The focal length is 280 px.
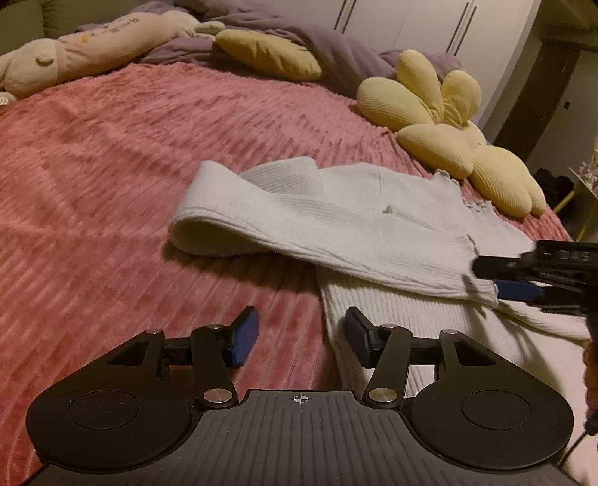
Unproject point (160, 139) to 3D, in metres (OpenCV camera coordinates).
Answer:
(-0.159, -0.124, 0.275)

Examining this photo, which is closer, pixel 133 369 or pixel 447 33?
pixel 133 369

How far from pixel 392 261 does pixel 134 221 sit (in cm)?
19.4

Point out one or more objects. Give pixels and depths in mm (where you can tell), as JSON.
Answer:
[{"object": "white sweater", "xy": [374, 224], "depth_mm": 216}, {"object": "pink blanket", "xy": [112, 187], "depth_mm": 203}, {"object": "plush toy", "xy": [75, 55]}]

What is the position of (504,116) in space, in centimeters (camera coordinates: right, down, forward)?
(281.9, -180.7, 276.7)

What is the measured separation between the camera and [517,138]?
2525mm

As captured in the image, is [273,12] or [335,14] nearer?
[273,12]

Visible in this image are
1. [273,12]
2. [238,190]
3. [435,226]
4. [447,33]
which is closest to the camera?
[238,190]

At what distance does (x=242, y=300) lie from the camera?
168 mm

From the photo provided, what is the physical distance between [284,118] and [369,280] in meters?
0.324

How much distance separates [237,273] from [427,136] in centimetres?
40.0

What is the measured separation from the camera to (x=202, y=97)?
0.394 m

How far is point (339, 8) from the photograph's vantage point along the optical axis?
4.709 ft

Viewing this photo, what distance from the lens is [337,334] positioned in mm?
158

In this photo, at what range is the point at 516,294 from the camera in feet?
0.622

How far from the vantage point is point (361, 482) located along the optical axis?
36mm

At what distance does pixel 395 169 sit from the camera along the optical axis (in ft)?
1.239

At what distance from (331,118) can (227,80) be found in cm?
25.4
